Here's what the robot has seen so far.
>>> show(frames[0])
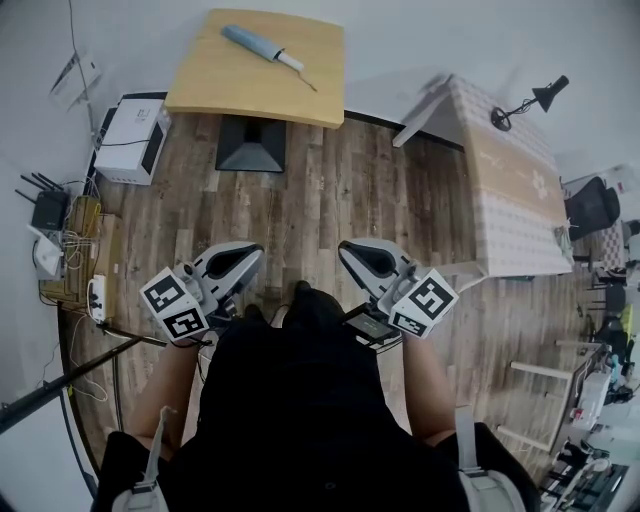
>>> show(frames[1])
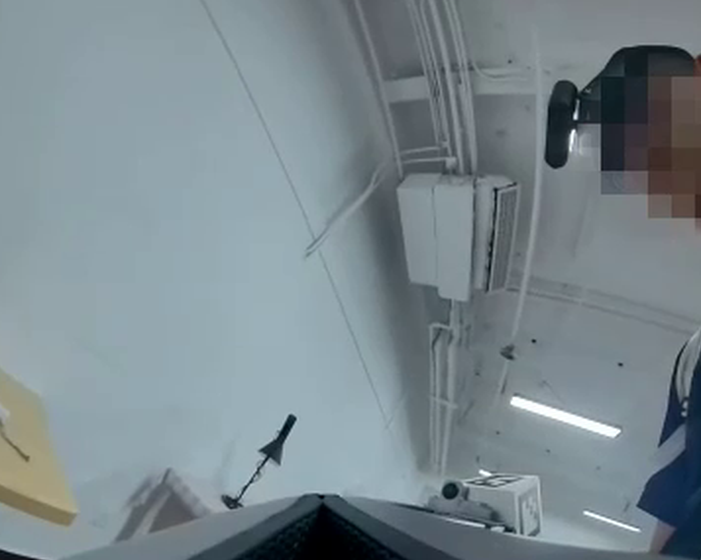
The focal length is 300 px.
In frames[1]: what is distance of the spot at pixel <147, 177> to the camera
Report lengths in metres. 0.9 meters
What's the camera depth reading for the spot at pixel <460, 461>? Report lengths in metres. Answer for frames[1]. 5.9 meters
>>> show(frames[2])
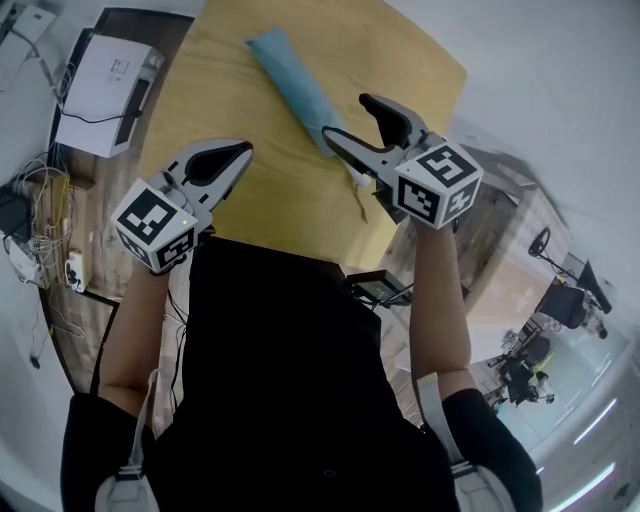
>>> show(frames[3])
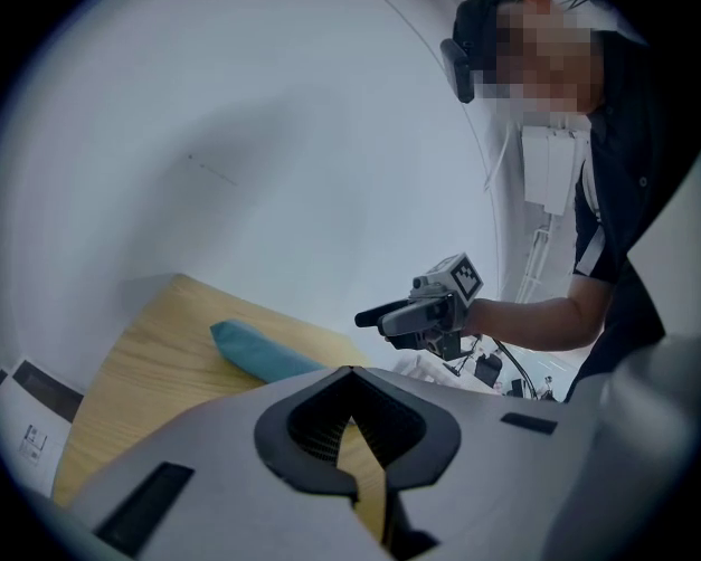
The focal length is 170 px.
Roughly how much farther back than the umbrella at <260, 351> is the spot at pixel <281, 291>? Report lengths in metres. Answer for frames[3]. 0.3 meters
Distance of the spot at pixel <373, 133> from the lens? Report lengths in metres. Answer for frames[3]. 0.4 meters
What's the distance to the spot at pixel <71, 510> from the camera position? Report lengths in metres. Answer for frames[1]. 0.3 meters
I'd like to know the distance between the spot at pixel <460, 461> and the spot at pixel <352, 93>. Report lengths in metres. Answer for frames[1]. 7.2 meters
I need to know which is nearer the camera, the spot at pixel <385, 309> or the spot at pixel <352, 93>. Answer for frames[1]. the spot at pixel <352, 93>
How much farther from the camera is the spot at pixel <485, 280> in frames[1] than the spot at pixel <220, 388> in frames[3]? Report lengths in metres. 2.1 meters
